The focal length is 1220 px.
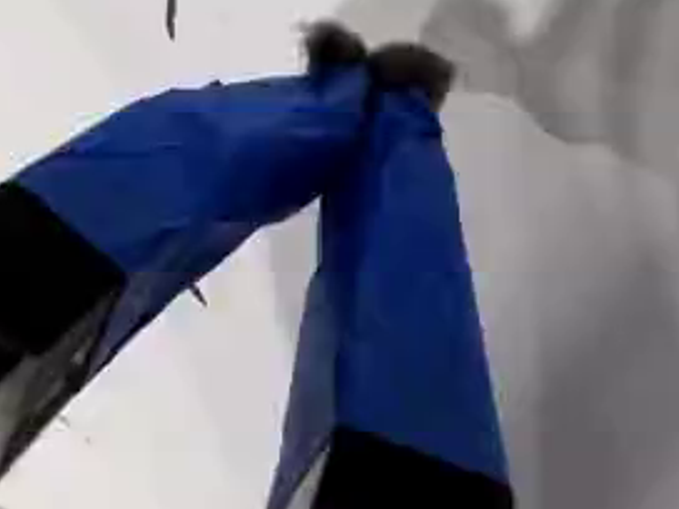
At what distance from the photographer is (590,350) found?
0.18 metres

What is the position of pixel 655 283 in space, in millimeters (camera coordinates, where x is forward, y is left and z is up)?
(169, -44, -4)

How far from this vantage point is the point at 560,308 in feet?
0.59

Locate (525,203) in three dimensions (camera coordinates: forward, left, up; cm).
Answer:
(17.7, -2.7, 0.7)

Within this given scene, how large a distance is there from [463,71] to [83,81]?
0.08 metres

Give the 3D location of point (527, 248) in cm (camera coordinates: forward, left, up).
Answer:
(17.9, -2.8, 0.1)

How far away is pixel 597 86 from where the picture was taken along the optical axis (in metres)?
0.17

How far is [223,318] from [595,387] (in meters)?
0.07

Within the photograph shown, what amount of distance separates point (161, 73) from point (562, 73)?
7.5cm

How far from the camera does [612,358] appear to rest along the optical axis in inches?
6.92

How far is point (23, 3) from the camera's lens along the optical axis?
226 mm

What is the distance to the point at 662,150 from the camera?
0.16 meters

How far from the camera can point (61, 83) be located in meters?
0.23

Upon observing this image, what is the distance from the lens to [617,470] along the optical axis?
0.18 metres

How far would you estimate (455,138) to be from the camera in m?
0.18

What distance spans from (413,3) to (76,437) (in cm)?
12.3
